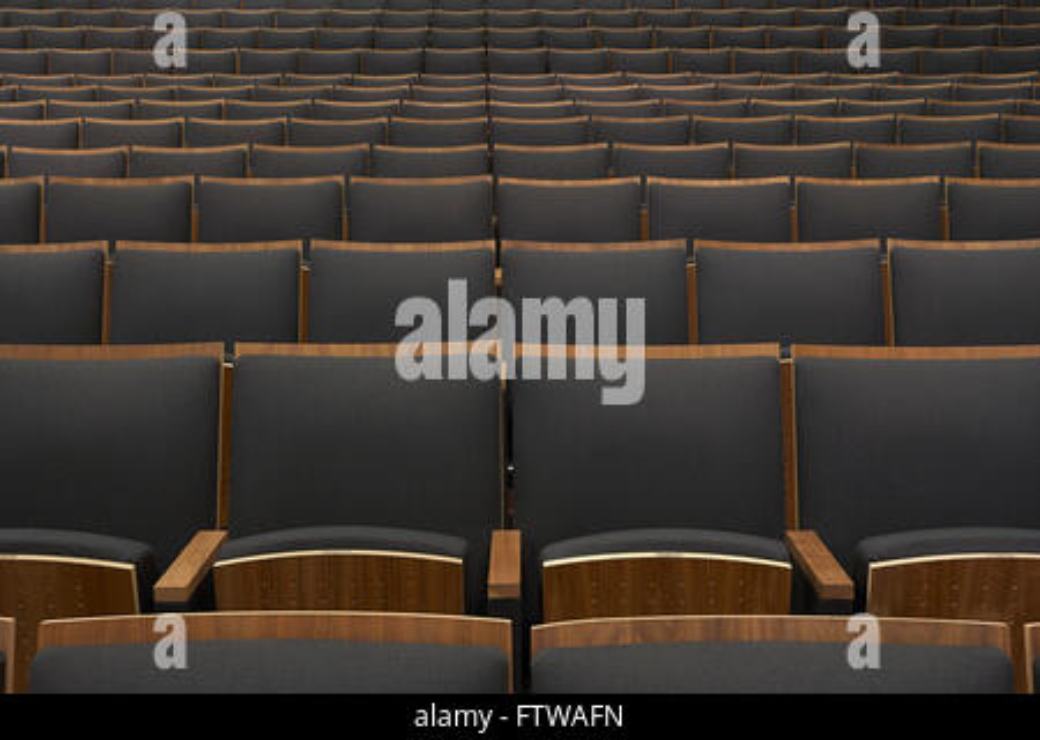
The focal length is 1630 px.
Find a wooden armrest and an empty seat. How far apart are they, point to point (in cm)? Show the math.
Wooden armrest: pixel (821, 567), depth ≈ 253.2 cm
Empty seat: pixel (280, 655), depth ≈ 178.3 cm
Offset across the image ≈ 73.1 cm
Depth offset = 253.2 - 178.3 = 74.9 cm
Straight-line distance = √(offset across the image² + depth offset²) = √(73.1² + 74.9²) = 104.7 cm
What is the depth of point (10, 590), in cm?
239.6
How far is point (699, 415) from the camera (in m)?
2.891
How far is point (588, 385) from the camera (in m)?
2.892
